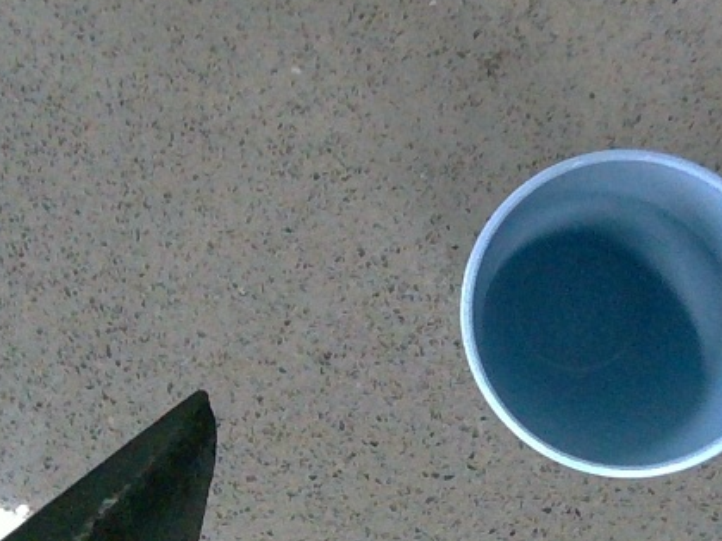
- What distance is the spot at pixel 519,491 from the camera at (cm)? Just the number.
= 25.6
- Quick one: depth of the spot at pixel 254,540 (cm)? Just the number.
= 27.5
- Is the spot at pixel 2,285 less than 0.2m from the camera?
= no
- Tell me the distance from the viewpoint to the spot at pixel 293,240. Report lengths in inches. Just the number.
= 11.0
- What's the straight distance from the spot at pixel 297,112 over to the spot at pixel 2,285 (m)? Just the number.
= 0.142
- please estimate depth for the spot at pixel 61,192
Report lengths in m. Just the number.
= 0.297
